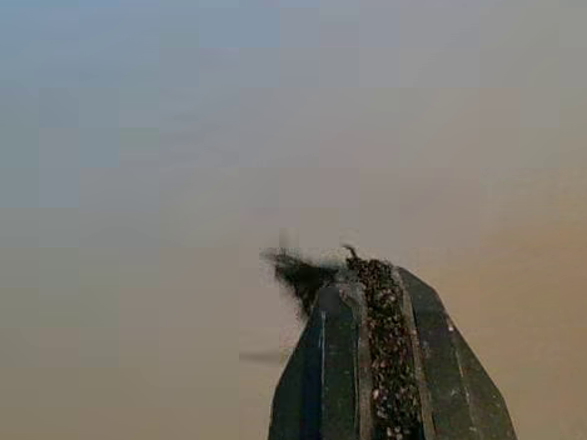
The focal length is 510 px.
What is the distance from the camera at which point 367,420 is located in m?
0.069

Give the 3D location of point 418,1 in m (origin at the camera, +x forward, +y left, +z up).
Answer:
(0.239, -0.060, 0.104)

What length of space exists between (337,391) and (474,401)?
0.020 metres

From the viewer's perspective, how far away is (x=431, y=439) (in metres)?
0.066

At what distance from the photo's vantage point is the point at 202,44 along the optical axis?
0.247 m

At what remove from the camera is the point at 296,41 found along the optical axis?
0.248 meters

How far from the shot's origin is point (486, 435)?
0.068 m

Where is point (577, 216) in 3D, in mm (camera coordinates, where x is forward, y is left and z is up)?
(317, -183, 2)

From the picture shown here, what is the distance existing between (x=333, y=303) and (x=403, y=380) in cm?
1.9

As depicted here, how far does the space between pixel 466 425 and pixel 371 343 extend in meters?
0.018

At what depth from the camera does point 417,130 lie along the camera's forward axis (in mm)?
279

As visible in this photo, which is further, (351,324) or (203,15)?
(203,15)

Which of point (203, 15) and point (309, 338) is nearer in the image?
point (309, 338)

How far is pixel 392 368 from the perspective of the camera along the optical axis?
75 millimetres

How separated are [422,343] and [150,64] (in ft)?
0.711

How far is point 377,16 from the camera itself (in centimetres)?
24.3
